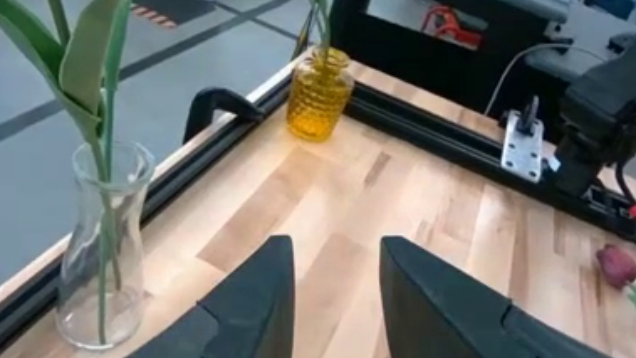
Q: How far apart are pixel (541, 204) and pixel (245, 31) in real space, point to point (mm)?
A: 2581mm
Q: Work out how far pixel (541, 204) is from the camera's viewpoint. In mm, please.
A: 684mm
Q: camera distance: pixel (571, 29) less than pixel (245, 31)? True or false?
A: true
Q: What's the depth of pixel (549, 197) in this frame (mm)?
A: 687mm
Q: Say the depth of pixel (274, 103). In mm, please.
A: 672mm
